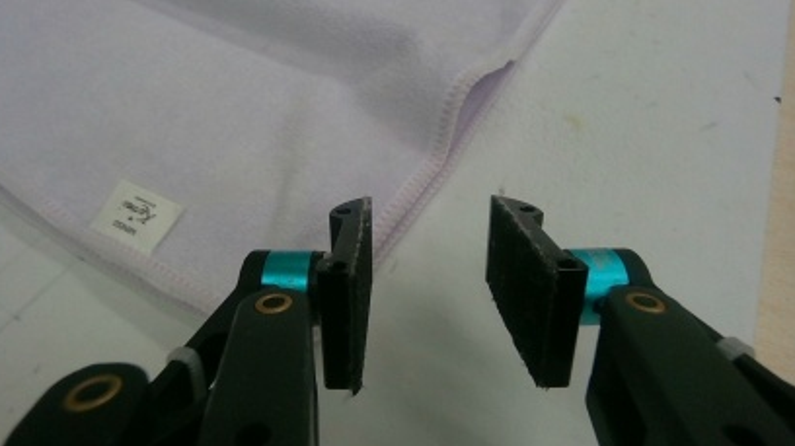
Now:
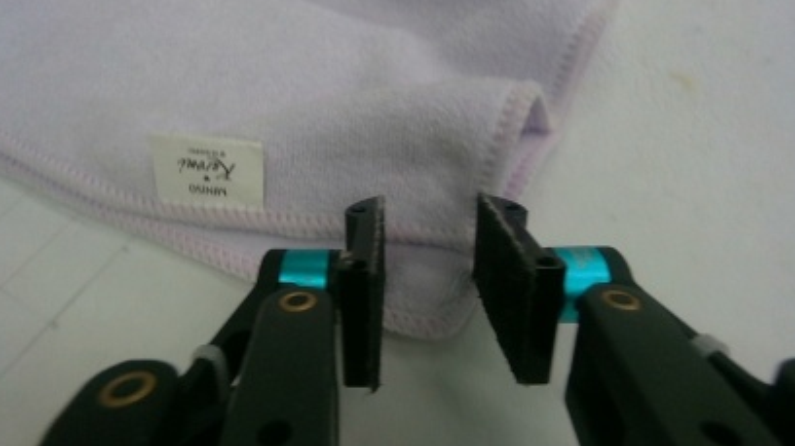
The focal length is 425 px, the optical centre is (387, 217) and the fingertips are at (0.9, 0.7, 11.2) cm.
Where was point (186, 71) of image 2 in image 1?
[147, 114]
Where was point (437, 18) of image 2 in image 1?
[358, 69]
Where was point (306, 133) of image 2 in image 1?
[237, 167]
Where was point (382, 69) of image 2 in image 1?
[307, 111]
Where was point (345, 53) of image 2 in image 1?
[279, 98]
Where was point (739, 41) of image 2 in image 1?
[631, 87]
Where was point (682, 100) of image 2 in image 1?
[570, 138]
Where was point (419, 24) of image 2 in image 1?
[344, 73]
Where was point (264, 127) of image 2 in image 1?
[201, 161]
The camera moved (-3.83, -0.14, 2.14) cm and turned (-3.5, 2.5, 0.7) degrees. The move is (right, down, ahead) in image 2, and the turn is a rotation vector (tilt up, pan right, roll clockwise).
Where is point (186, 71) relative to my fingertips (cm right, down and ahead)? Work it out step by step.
In image 1: (147, 114)
Lens distortion: small
Without the rotation = (147, 114) rotated by (3.5, -2.5, -0.7) degrees = (116, 86)
Shift in x = 116 − 186 = -70 px
Pixels from centre = 116 − 387 = -271 px
Depth = (focal length × move right − pixels from centre × move ahead) ÷ shift = (425 × (-3.83) − (-271) × 2.14) ÷ (-70) = (-1627.75 − (-579.94)) ÷ (-70) = -1047.81 ÷ (-70) = 15.0 cm
Right of the camera = (x − centre x) × depth ÷ focal length = (186 − 387) × 15.0 ÷ 425 = -7.1 cm
Down from the camera = (y − centre y) × depth ÷ focal length = (71 − 217) × 15.0 ÷ 425 = -5.2 cm
From the fingertips = (right, down, depth) − fingertips = (-7.1, -5.2, 15.0) − (0.9, 0.7, 11.2) = (-8.0, -5.9, 3.8) cm
Between the fingers? no
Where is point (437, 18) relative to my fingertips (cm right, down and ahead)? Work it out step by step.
In image 1: (358, 69)
Lens distortion: small
Without the rotation = (358, 69) rotated by (3.5, -2.5, -0.7) degrees = (336, 39)
Shift in x = 336 − 437 = -101 px
Pixels from centre = 336 − 387 = -51 px
Depth = (focal length × move right − pixels from centre × move ahead) ÷ shift = (425 × (-3.83) − (-51) × 2.14) ÷ (-101) = (-1627.75 − (-109.14)) ÷ (-101) = -1518.61 ÷ (-101) = 15.0 cm
Right of the camera = (x − centre x) × depth ÷ focal length = (437 − 387) × 15.0 ÷ 425 = 1.8 cm
Down from the camera = (y − centre y) × depth ÷ focal length = (18 − 217) × 15.0 ÷ 425 = -7.0 cm
From the fingertips = (right, down, depth) − fingertips = (1.8, -7.0, 15.0) − (0.9, 0.7, 11.2) = (0.9, -7.7, 3.8) cm
Between the fingers? no
